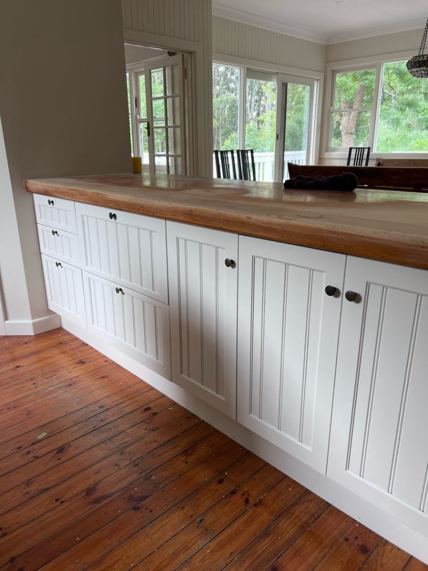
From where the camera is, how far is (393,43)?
6.01 m

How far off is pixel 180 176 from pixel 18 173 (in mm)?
896

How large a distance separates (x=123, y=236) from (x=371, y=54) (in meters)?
6.16

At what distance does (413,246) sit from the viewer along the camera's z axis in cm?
83

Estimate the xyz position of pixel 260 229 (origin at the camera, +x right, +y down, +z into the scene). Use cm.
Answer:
(13, -15, 114)

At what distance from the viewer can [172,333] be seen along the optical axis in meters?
1.62

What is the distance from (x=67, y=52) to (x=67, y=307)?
4.55ft

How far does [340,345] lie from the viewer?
105cm

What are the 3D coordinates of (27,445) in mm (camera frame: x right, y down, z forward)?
(-711, 609, 1612)

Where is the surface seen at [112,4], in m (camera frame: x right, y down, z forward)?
(-0.57, -1.59, 2.39)

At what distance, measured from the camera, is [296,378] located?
1188 millimetres

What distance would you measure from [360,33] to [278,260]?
6.56 meters

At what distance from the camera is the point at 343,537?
121cm

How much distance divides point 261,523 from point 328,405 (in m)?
0.45

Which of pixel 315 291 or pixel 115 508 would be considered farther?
pixel 115 508

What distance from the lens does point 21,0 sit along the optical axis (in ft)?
6.81

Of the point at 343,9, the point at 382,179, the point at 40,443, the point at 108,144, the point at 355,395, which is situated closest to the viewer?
the point at 355,395

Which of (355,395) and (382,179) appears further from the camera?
(382,179)

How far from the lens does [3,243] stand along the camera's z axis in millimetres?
2406

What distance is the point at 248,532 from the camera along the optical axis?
1232 mm

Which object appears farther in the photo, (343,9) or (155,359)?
(343,9)

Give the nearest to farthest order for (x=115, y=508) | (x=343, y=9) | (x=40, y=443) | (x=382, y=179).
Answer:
(x=115, y=508) < (x=40, y=443) < (x=382, y=179) < (x=343, y=9)

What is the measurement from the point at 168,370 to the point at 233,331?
18.8 inches
